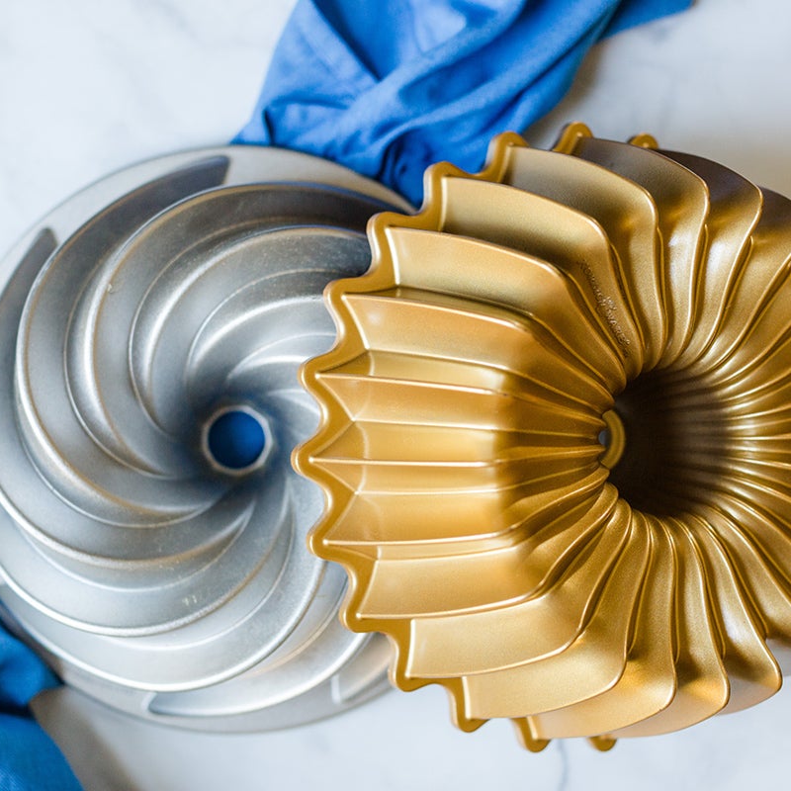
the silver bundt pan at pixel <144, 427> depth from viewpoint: 61.6cm
